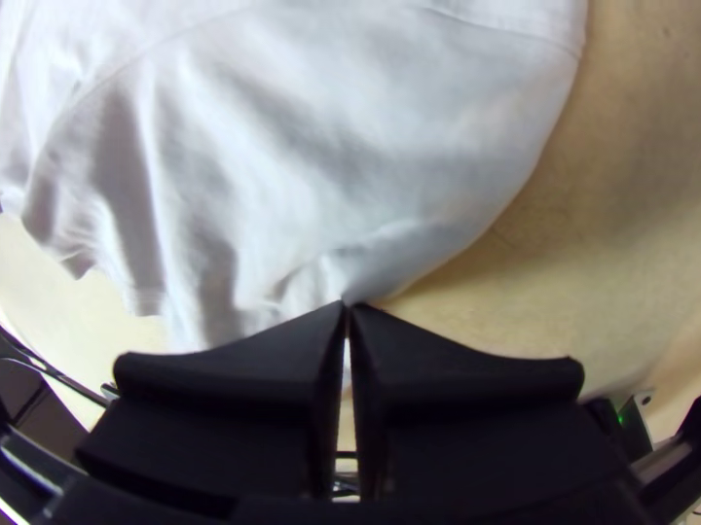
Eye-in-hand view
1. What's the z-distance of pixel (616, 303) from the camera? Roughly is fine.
Depth: 11 centimeters.
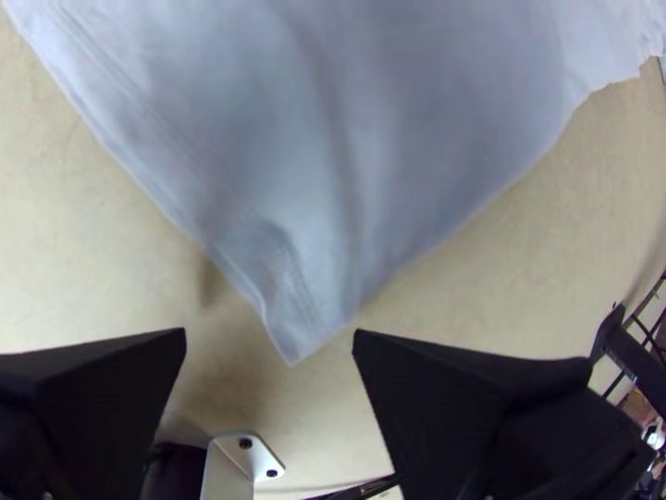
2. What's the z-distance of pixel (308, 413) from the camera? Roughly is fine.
Depth: 15 centimeters.
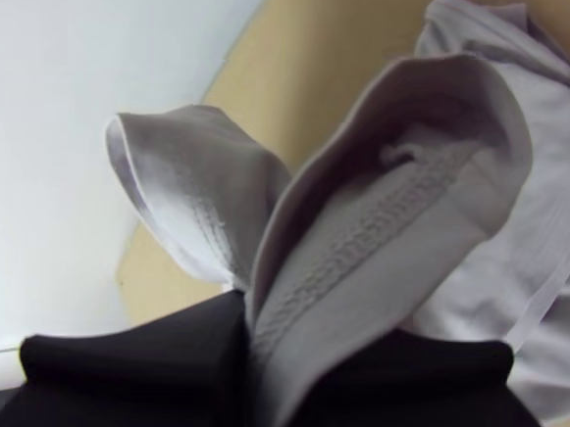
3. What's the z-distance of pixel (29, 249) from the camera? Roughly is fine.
Depth: 37 centimeters.
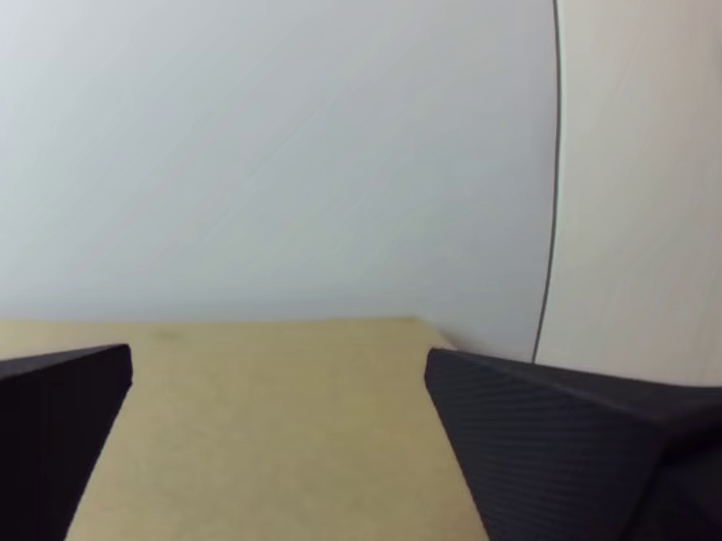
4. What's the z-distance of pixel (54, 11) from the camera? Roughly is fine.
Depth: 43 centimeters.
